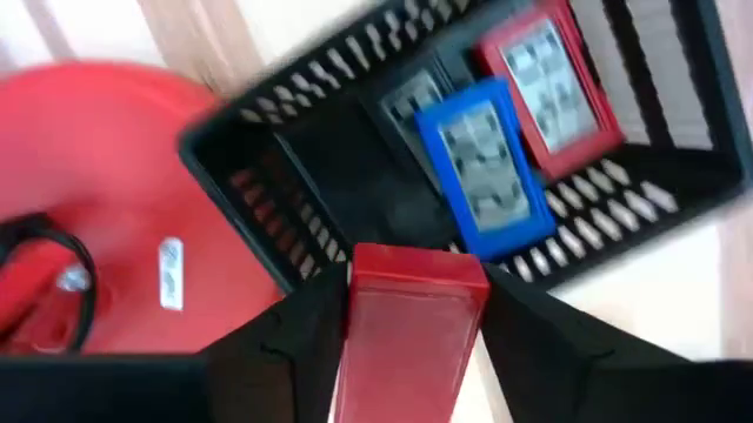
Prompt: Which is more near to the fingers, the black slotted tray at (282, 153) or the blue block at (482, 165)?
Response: The blue block.

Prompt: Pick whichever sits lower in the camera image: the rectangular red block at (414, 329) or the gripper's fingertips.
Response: The rectangular red block at (414, 329).

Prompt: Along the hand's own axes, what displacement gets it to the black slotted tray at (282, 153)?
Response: Left 5.1 cm; up 2.2 cm; forward 6.9 cm.

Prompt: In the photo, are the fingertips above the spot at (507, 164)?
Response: No.

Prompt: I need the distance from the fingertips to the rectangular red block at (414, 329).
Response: 2.0 cm.

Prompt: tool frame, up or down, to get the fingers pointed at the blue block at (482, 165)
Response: Up.

